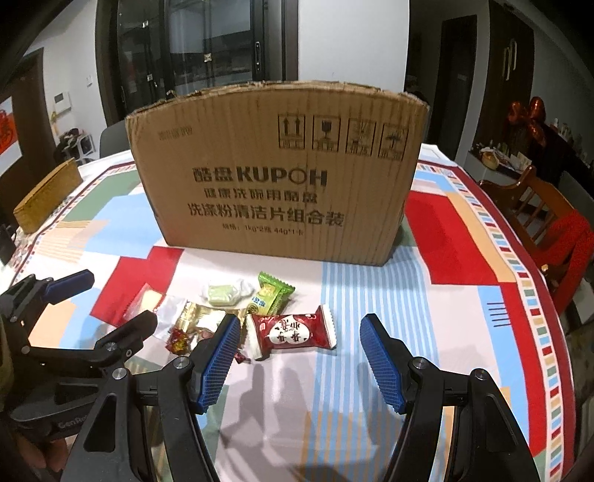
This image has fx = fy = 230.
Work out how far the spot at column 373, row 211 is from the spot at column 437, row 365. Measure in cm. A rough figure will do.
13 centimetres
Find the depth of the spot at column 312, row 323. Measure in cm. A rough figure will do.
15 centimetres
What is the depth value of the spot at column 429, row 252 (cm)? A rough figure will do.
22 centimetres
